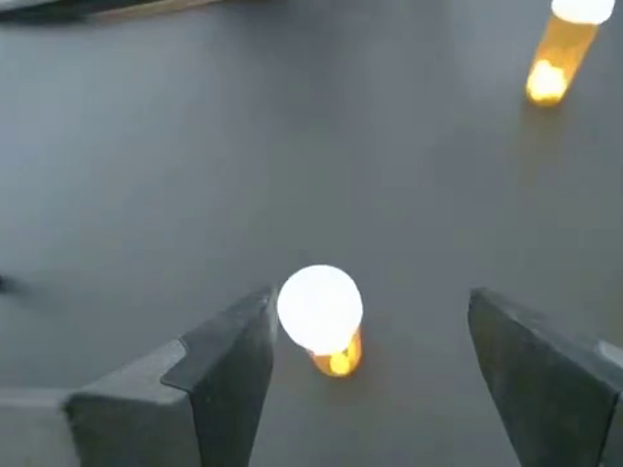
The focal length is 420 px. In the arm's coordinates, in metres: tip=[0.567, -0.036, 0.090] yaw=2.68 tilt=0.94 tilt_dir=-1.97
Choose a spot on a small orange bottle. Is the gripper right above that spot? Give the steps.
Small orange bottle: pixel (322, 318)
Where the gripper would land: (376, 391)
Gap right in the image ≈ -0.015 m
Gap up in the image ≈ 0.008 m
Image right, in the arm's axes = (cos(yaw), sin(yaw)) = (cos(2.68), sin(2.68)) = (-0.895, 0.445)
Image up, in the arm's axes = (-sin(yaw), cos(yaw)) = (-0.445, -0.895)
Move = gap right * image right + gap up * image up = -0.015 * (-0.895, 0.445) + 0.008 * (-0.445, -0.895) = (0.010, -0.014) m
Target = tip + move = (0.567, -0.036) + (0.010, -0.014) = (0.577, -0.050) m
Length of the move = sqrt(0.010^2 + (-0.014)^2) = 0.017 m
Lined up (within 0.02 m)? 0.017 < 0.02, so yes
